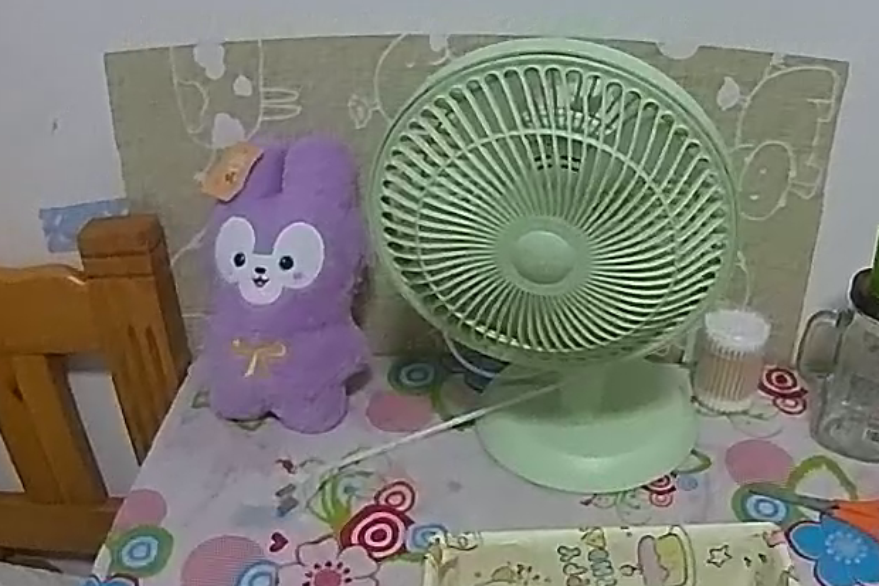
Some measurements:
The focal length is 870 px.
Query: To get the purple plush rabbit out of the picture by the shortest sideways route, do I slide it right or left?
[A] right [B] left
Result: B
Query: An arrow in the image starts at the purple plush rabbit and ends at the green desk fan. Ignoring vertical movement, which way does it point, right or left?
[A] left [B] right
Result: B
